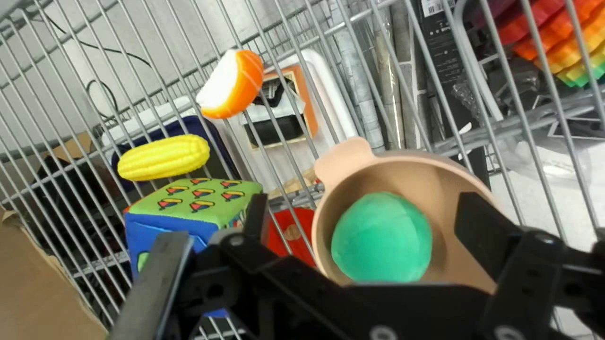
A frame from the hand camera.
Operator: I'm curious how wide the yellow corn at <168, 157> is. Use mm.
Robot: About 31 millimeters.
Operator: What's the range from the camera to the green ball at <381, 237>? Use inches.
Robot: That's 8.2 inches.
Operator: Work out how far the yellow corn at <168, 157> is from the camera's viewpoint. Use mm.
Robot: Estimated at 274 millimeters.
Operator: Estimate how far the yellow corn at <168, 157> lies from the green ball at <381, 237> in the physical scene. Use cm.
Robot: Best guess: 17.4 centimeters.
